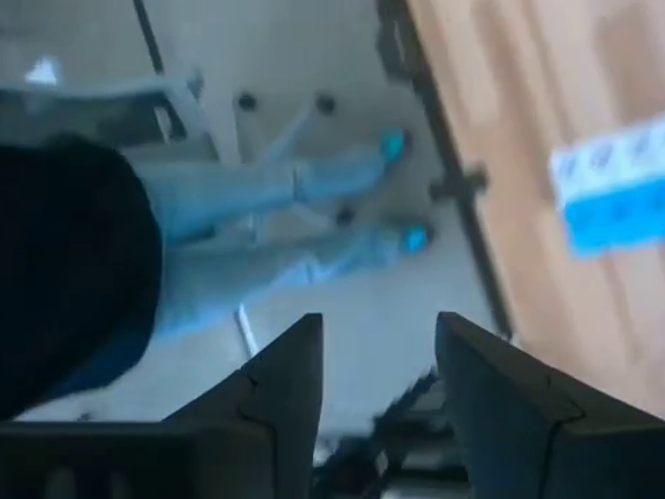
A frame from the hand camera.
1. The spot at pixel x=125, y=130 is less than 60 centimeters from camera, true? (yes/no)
No.
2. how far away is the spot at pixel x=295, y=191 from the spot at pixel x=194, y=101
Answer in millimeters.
405 millimeters.
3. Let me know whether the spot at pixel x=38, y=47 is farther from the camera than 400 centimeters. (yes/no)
No.
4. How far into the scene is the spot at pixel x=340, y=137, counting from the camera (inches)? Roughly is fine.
62 inches.
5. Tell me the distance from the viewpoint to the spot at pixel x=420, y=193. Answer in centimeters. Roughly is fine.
143 centimeters.
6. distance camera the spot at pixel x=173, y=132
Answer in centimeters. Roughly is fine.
119 centimeters.
